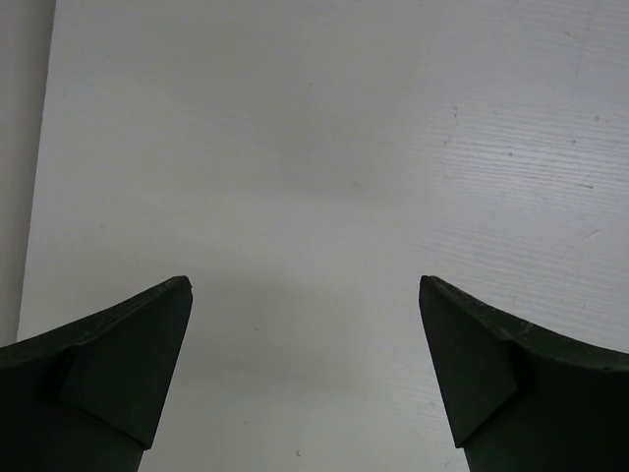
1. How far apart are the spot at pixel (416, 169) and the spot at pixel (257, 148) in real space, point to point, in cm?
11.3cm.
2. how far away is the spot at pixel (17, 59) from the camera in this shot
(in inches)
10.9in.
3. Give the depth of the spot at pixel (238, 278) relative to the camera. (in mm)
284mm.
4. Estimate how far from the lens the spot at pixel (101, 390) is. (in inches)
3.5in.
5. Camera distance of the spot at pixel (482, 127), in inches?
10.1in.
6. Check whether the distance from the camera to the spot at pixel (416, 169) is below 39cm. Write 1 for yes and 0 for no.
1
